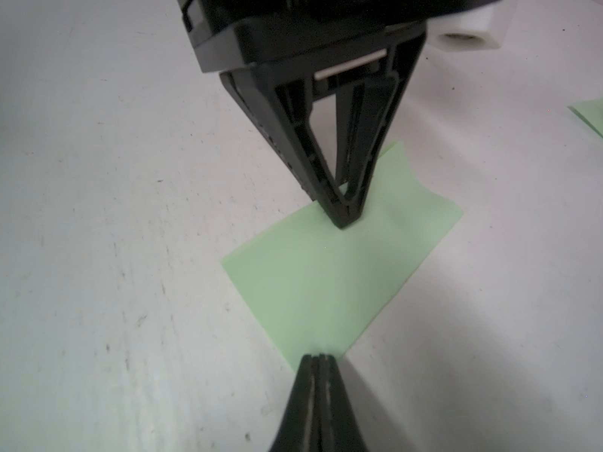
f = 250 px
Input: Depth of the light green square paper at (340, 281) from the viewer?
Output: 11.4 cm
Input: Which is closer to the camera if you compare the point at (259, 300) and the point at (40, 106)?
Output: the point at (259, 300)
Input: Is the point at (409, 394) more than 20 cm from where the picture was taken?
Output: nope
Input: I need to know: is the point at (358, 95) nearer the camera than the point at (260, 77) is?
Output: nope
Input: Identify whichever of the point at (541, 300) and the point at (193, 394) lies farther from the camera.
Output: the point at (541, 300)
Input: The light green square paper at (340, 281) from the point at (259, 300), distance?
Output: 3.6 cm
